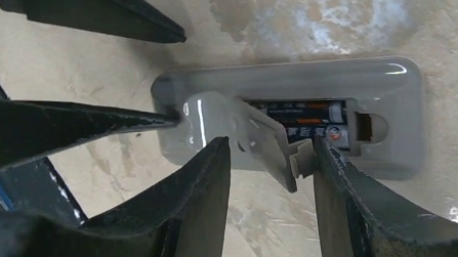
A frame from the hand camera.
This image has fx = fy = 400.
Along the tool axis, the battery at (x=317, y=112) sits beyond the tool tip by 0.019 m.
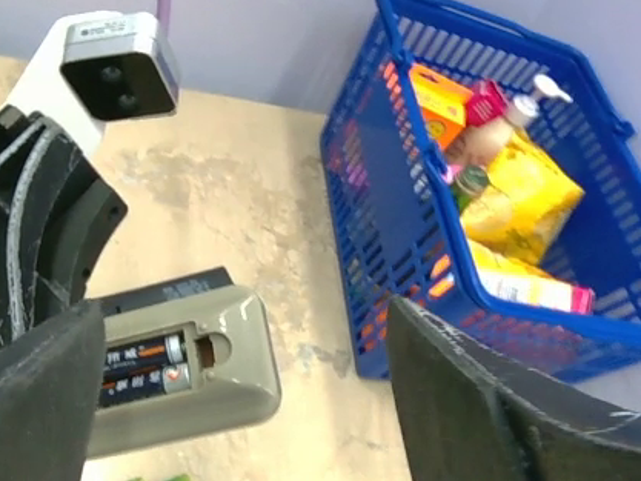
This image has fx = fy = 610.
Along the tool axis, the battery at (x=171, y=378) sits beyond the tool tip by 0.011 m.
